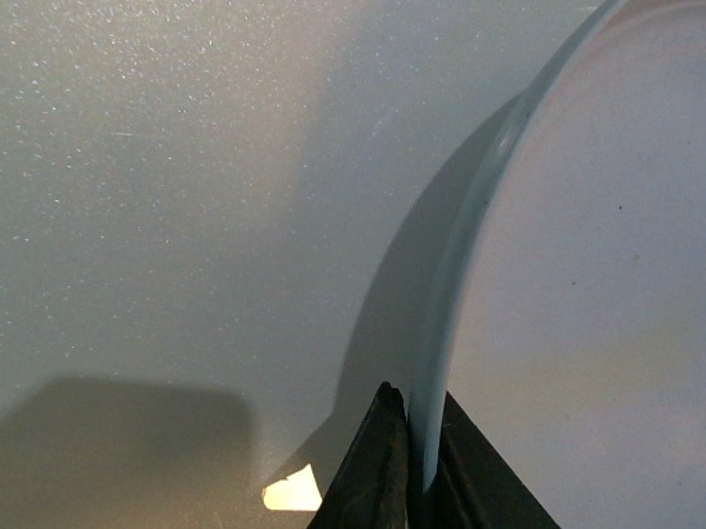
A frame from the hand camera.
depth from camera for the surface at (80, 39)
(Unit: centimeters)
9.5 cm
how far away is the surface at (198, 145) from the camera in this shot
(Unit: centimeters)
10.1 cm
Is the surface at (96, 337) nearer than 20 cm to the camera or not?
yep
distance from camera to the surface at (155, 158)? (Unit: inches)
3.9 in
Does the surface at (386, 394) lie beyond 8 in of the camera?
nope
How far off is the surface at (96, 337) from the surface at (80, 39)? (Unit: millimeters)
51 mm
